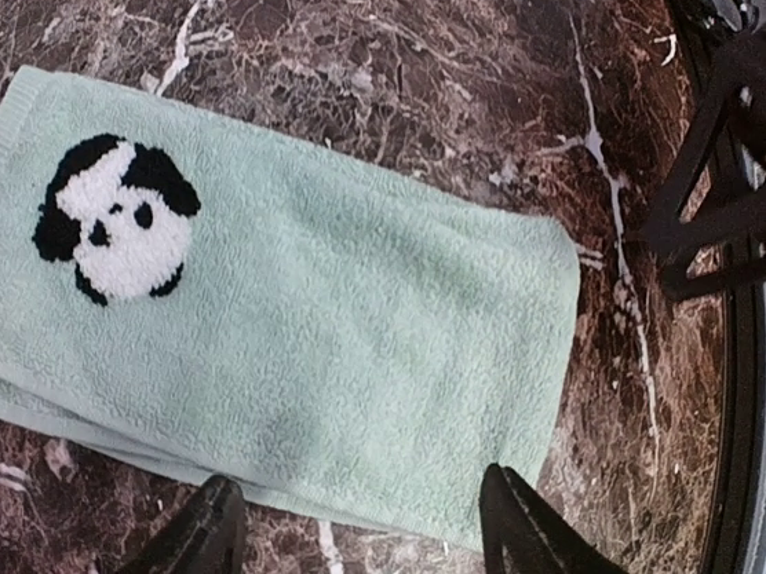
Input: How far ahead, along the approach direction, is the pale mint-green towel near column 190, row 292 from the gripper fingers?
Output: 6.8 centimeters
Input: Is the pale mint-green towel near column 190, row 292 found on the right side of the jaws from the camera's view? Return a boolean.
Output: false
